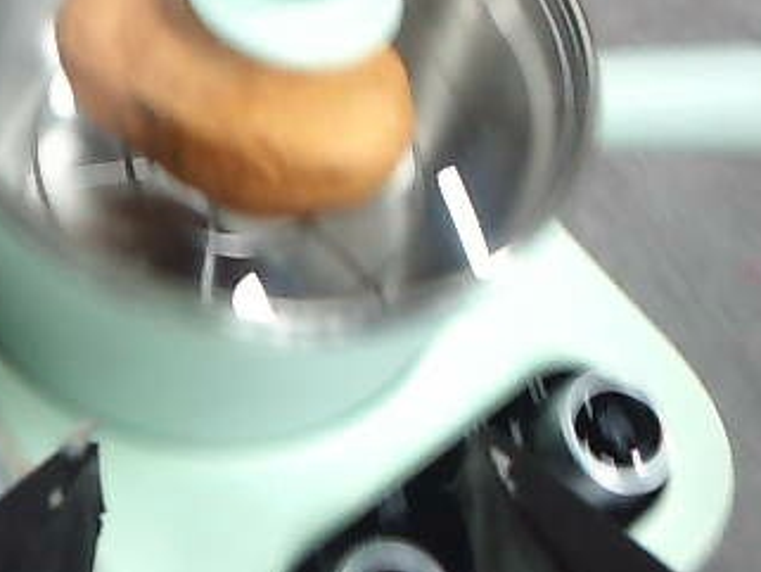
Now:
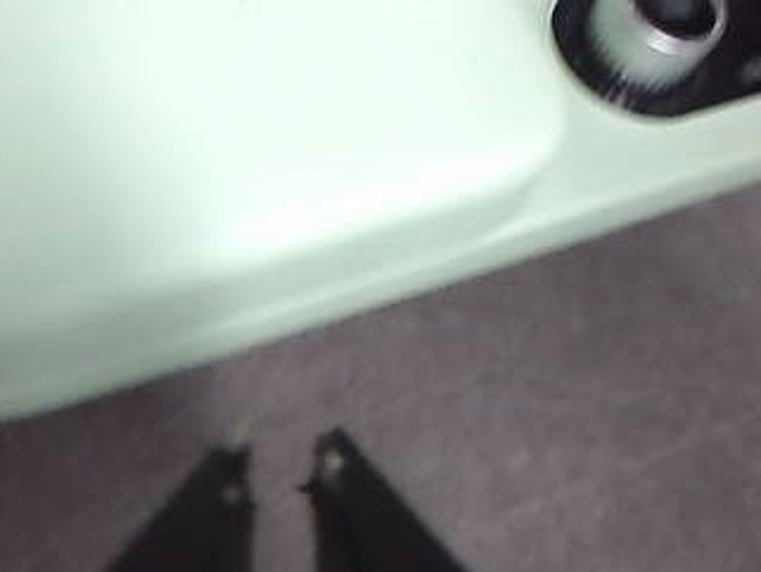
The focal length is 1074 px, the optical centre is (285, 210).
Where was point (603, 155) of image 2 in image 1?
out of view
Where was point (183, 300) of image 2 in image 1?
out of view
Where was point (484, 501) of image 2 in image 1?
out of view
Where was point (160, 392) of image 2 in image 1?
out of view
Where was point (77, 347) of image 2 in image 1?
out of view
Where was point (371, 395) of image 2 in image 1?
out of view
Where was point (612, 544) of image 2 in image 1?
out of view
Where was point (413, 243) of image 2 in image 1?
out of view
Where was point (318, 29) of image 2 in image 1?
out of view
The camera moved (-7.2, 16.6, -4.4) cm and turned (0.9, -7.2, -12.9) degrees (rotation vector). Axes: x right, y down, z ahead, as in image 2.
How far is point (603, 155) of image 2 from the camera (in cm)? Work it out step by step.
Same point in image 1: out of view, so can't triangulate
Depth by eye ~ 29.1 cm
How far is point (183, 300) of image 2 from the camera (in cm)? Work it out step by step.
Same point in image 1: out of view, so can't triangulate
Depth by eye ~ 22.7 cm
